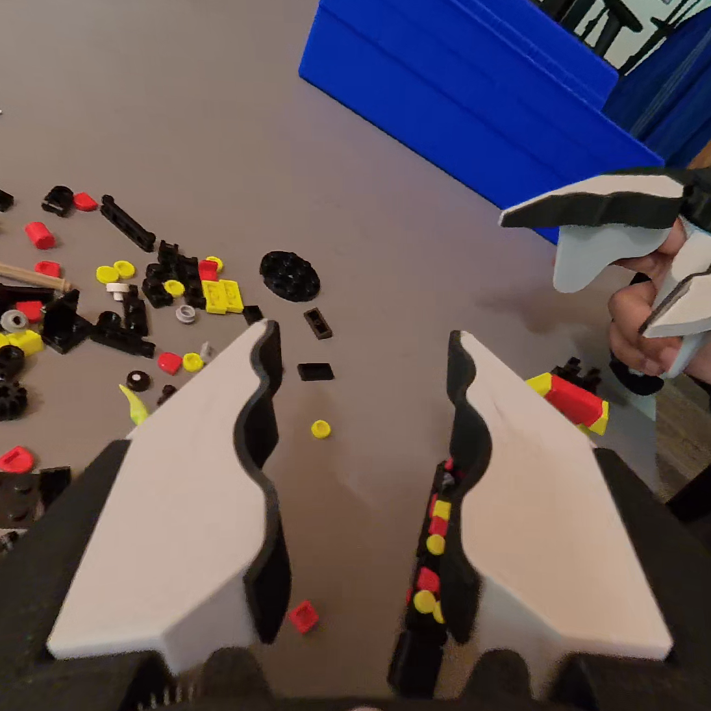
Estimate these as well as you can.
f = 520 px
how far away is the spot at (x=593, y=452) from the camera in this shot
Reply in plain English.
I'd say 8.9 centimetres.
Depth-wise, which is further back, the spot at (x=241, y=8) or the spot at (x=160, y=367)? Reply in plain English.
Probably the spot at (x=241, y=8).
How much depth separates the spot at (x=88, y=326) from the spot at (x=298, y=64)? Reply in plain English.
The spot at (x=298, y=64) is 23.1 centimetres farther back.
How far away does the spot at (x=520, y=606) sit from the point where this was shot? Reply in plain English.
6.4 centimetres, roughly.
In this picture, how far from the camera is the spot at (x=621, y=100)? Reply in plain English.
Roughly 167.3 centimetres from the viewpoint.
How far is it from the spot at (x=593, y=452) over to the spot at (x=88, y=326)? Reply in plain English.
Just about 17.9 centimetres.
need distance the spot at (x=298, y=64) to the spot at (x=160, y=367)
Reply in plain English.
I get 32.4 centimetres.
